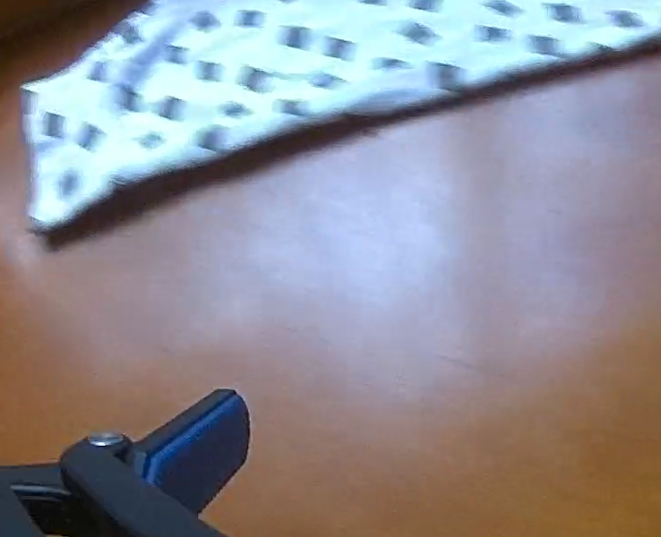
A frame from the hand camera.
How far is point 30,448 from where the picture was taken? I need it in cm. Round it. Around 21 centimeters.
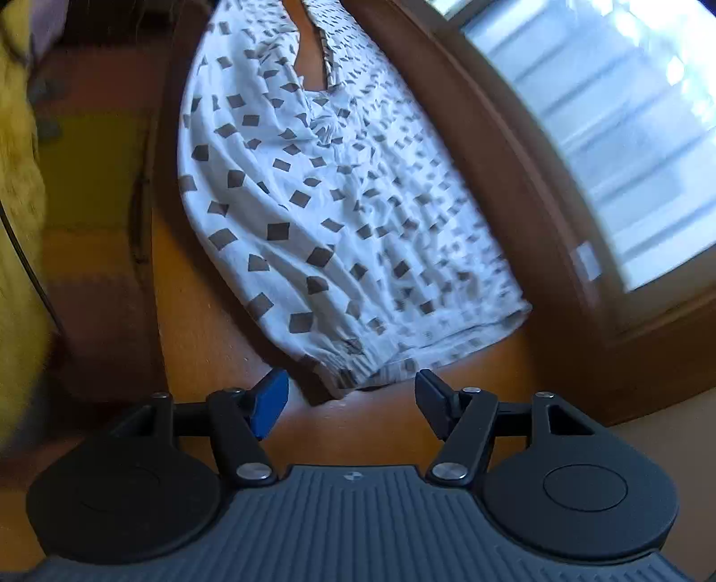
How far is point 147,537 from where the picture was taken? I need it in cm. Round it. Around 3 centimeters.
